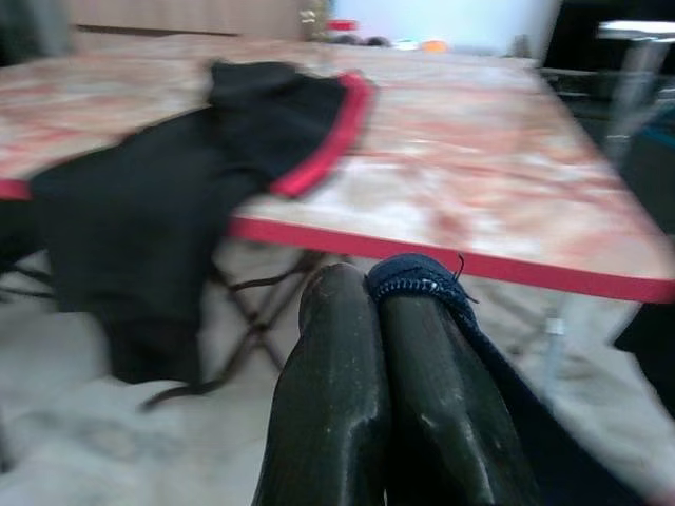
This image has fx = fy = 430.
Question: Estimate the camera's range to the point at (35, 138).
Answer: 487 millimetres

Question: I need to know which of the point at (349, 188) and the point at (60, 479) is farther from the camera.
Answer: the point at (60, 479)

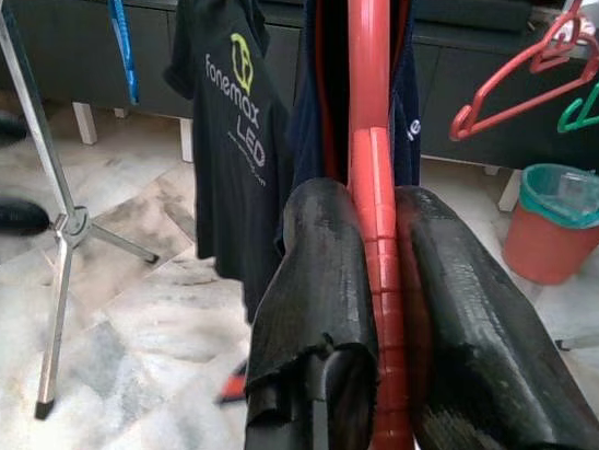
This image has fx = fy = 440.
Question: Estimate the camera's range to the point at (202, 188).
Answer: 762 millimetres

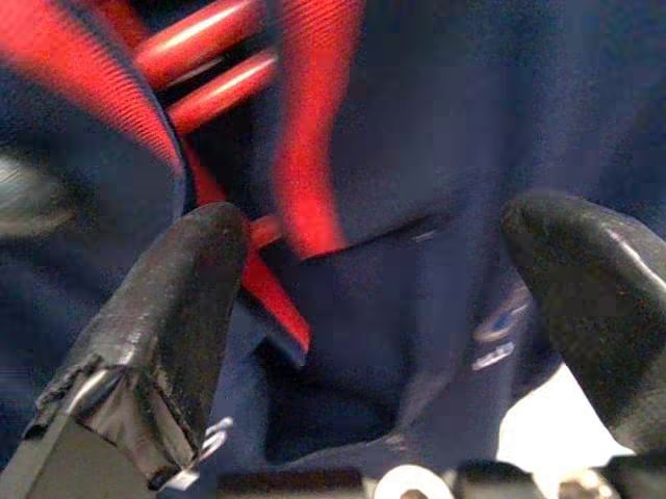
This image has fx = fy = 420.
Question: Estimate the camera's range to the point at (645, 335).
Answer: 62 millimetres

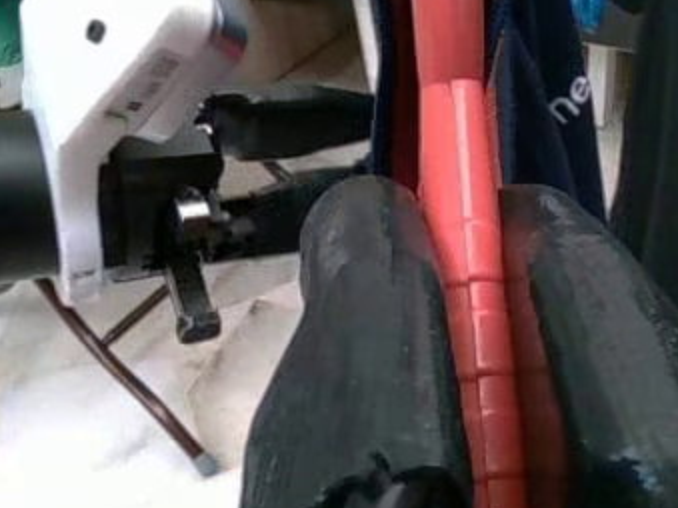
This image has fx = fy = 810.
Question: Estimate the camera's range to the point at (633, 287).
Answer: 70 millimetres

